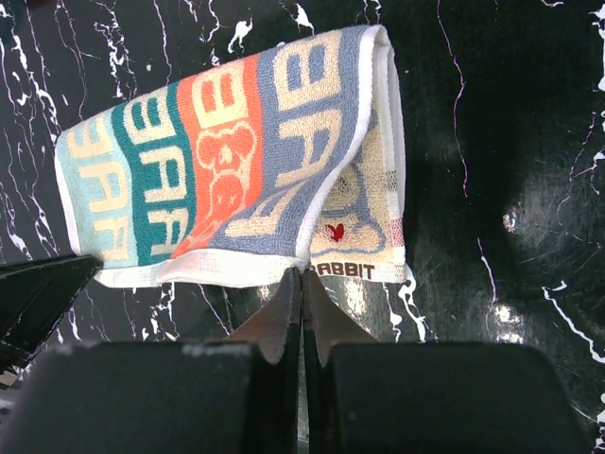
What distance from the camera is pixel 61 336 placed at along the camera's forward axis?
15.56 inches

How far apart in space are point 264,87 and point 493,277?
0.157m

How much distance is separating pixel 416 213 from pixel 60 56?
1.014 ft

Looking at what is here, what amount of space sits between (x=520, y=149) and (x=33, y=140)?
0.395 m

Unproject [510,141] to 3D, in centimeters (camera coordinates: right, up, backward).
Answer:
(9.8, 4.3, -17.6)

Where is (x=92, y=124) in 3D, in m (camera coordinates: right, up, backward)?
(-0.154, 0.077, -0.263)

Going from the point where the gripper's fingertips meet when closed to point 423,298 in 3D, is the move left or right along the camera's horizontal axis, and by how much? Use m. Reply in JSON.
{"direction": "right", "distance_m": 0.069}

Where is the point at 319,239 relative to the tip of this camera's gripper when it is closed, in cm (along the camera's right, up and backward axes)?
(0.9, 1.5, -5.4)

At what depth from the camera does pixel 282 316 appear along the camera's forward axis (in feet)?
0.314

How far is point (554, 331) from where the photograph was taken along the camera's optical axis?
186 millimetres

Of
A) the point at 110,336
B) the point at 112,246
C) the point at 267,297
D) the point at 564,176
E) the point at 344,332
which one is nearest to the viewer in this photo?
the point at 344,332

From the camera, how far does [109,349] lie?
3.4cm

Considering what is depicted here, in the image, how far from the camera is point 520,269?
0.187m

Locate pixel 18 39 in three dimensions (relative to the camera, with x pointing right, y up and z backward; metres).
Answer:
(-0.249, 0.166, -0.318)

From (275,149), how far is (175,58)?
0.115 m

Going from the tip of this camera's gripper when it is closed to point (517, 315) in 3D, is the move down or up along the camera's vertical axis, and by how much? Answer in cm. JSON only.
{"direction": "down", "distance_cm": 2.5}

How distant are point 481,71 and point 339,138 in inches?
2.96

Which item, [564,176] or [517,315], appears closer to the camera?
[564,176]

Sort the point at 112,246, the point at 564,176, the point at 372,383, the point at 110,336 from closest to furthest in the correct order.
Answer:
the point at 372,383 < the point at 564,176 < the point at 112,246 < the point at 110,336

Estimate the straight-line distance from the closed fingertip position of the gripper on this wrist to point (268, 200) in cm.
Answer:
4.3

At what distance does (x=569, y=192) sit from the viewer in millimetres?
170

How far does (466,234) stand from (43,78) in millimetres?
360

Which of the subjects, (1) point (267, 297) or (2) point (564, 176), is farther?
(1) point (267, 297)

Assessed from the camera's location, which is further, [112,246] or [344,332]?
[112,246]

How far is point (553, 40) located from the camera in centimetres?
16.1

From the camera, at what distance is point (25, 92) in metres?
0.329

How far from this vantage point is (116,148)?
0.260m
